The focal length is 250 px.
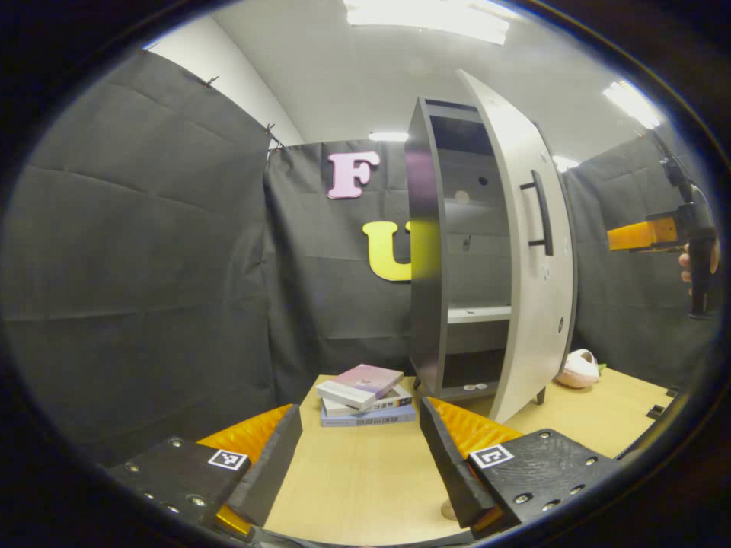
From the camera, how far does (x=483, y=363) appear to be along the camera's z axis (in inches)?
25.27

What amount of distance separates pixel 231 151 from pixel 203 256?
64.7 cm

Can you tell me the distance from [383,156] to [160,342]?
1531 millimetres

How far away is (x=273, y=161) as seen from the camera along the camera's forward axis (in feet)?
4.134

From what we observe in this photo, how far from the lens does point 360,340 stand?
113.5 cm

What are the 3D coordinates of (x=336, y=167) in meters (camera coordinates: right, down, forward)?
(-0.165, -0.727, 1.333)

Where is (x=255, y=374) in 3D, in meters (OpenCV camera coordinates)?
(-0.499, 0.525, 0.944)

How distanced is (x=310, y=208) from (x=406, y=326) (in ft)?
2.809

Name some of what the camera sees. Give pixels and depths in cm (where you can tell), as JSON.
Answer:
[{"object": "table", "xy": [355, 487]}, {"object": "tall cabinet", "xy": [427, 251], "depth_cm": 61.9}]

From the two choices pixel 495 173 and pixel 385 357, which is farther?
pixel 385 357

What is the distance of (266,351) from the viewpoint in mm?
1074

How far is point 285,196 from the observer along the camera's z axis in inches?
48.62

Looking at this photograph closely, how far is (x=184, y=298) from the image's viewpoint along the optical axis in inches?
26.42

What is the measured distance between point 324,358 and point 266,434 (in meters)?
1.098

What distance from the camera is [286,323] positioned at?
3.738 ft

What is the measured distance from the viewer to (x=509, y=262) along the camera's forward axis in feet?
2.717

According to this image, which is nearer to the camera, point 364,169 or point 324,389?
point 324,389

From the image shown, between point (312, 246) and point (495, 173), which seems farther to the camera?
point (312, 246)
